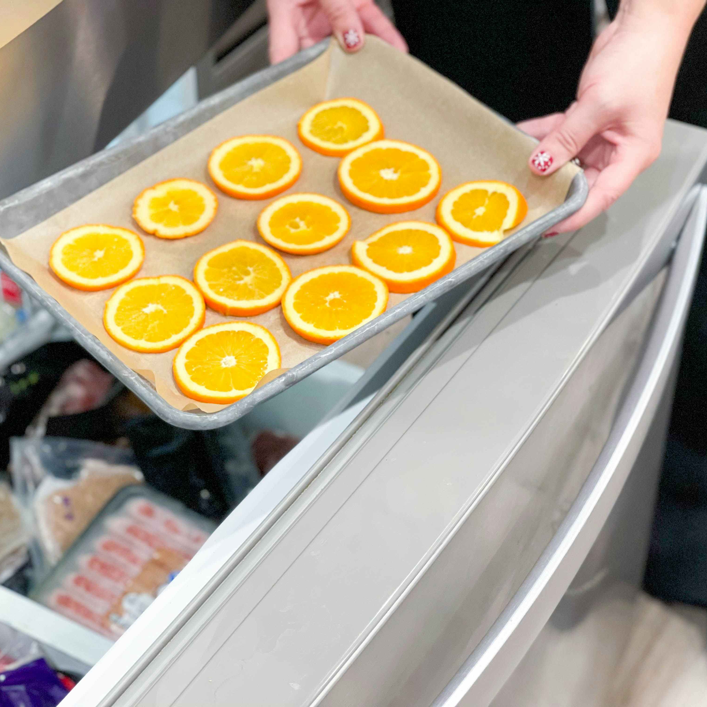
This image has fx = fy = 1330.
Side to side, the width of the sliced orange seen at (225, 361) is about 69 mm.
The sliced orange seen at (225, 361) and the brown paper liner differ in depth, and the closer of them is the sliced orange.
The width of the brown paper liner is 194 mm.
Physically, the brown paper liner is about 359 mm in length.
